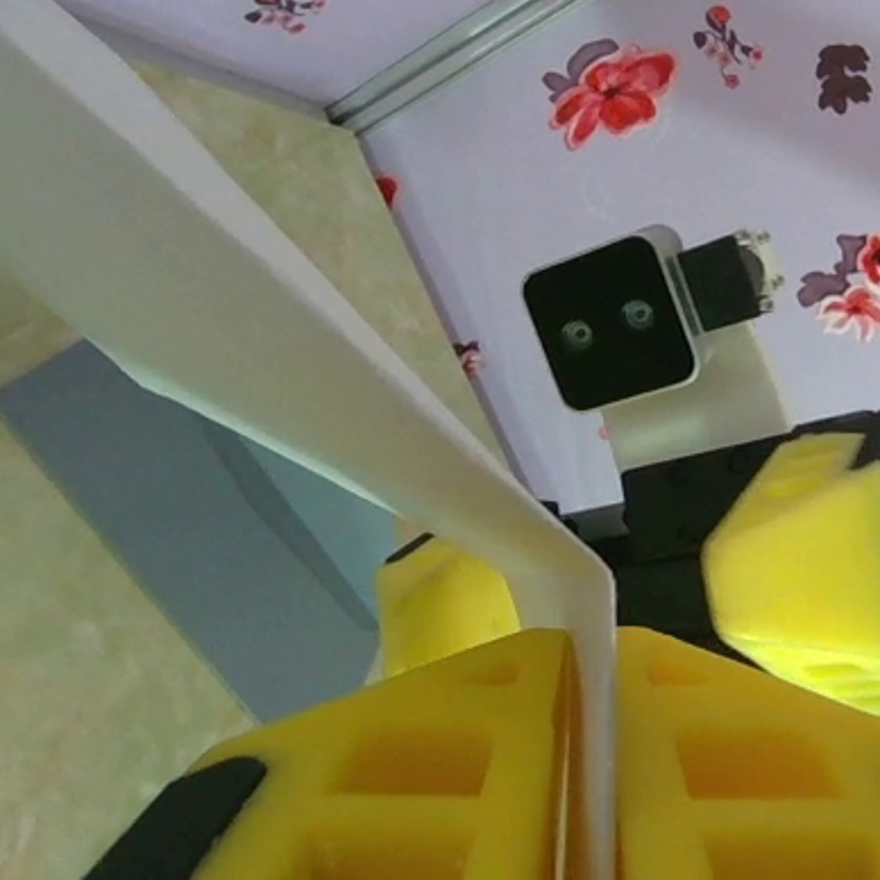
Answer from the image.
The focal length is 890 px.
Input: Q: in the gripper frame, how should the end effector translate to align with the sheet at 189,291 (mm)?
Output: left 34, up 39
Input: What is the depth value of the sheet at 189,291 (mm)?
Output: 76
